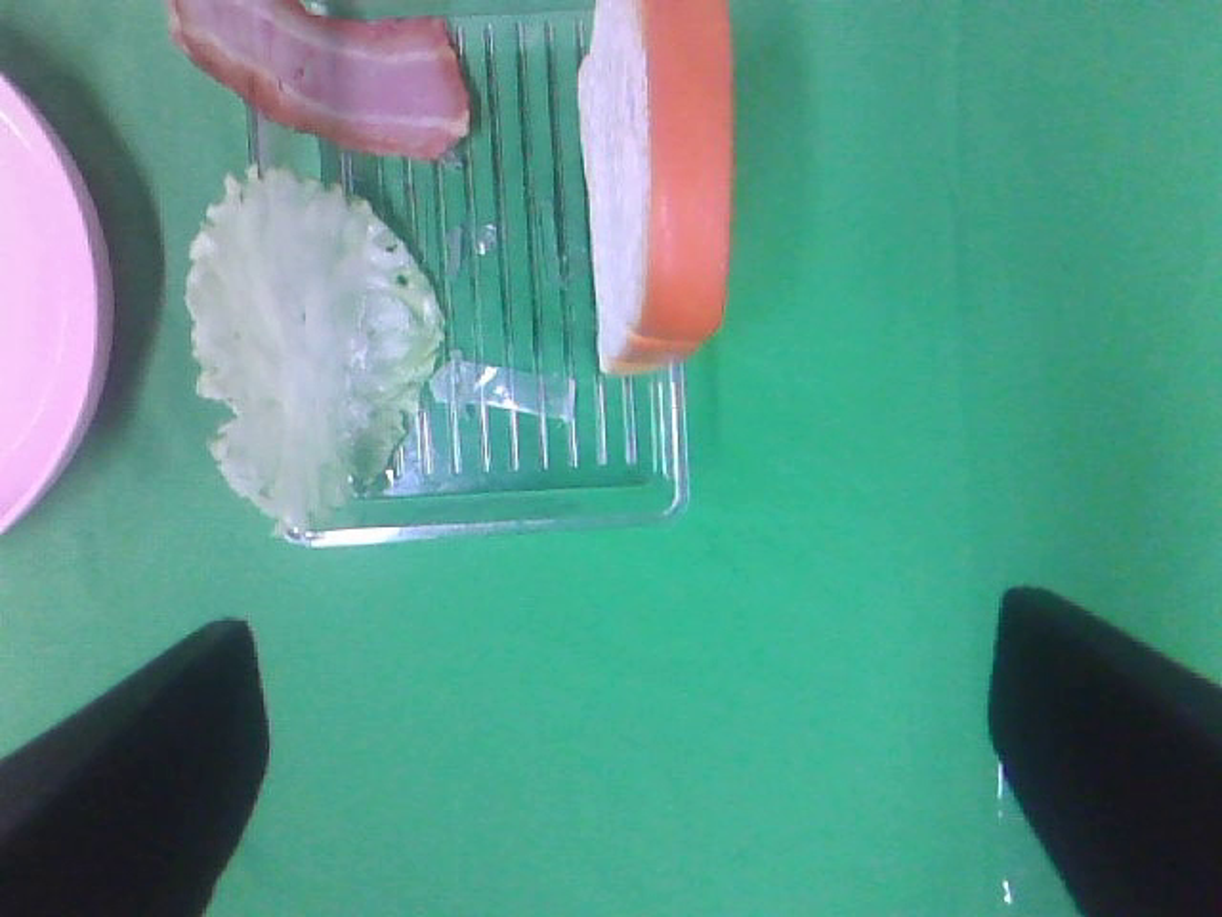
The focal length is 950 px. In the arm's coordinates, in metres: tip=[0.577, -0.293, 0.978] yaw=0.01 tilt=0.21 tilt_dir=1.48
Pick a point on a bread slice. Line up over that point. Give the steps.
Bread slice: at (655, 85)
Spot straight below the gripper: (582, 410)
Error right in the image ≈ 0.012 m
Error up in the image ≈ 0.088 m
Image right, in the arm's axes = (cos(yaw), sin(yaw)) = (cos(0.01), sin(0.01)) = (1.000, 0.010)
Image up, in the arm's axes = (-sin(yaw), cos(yaw)) = (-0.010, 1.000)
Move = error right · image right + error up · image up = 0.012 · (1.000, 0.010) + 0.088 · (-0.010, 1.000) = (0.011, 0.088) m
Goal = tip + move = (0.577, -0.293) + (0.011, 0.088) = (0.588, -0.205) m
Distance to move = √(0.011² + 0.088²) = 0.089 m
Lined up before the move (within 0.02 m)? 0.089 ≥ 0.02, so no
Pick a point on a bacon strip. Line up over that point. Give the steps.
Bacon strip: at (375, 86)
Spot straight below the gripper: (582, 410)
Error right in the image ≈ -0.074 m
Error up in the image ≈ 0.115 m
Image right, in the arm's axes = (cos(yaw), sin(yaw)) = (cos(0.01), sin(0.01)) = (1.000, 0.010)
Image up, in the arm's axes = (-sin(yaw), cos(yaw)) = (-0.010, 1.000)
Move = error right · image right + error up · image up = -0.074 · (1.000, 0.010) + 0.115 · (-0.010, 1.000) = (-0.075, 0.114) m
Goal = tip + move = (0.577, -0.293) + (-0.075, 0.114) = (0.502, -0.179) m
Distance to move = √((-0.075)² + 0.114²) = 0.136 m
Lined up before the move (within 0.02 m)? 0.136 ≥ 0.02, so no
